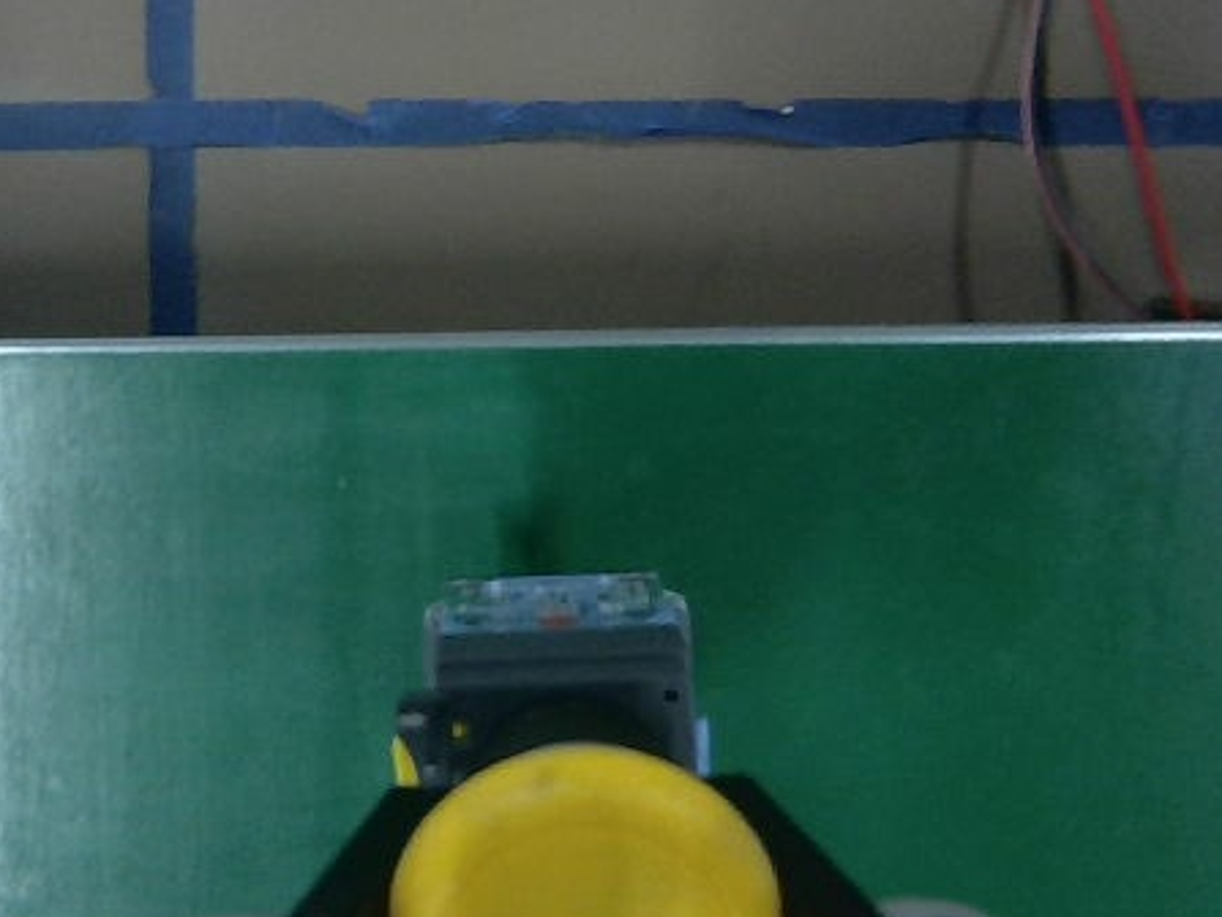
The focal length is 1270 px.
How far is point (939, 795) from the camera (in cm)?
20.9
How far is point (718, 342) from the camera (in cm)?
20.6
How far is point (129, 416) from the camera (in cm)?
20.4
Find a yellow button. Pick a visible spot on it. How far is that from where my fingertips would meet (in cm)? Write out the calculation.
Where the fingertips would meet: pixel (565, 841), depth ≈ 16.0 cm
Yellow button: pixel (585, 891), depth ≈ 12.0 cm
Ahead = object depth − fingertip depth = 12.0 − 16.0 = -4.0 cm
Right of the fingertips ≈ -0.1 cm
Down from the fingertips ≈ -1.0 cm
Distance = √(ahead² + right² + down²) = √((-4.0)² + (-0.1)² + (-1.0)²) = 4.1 cm
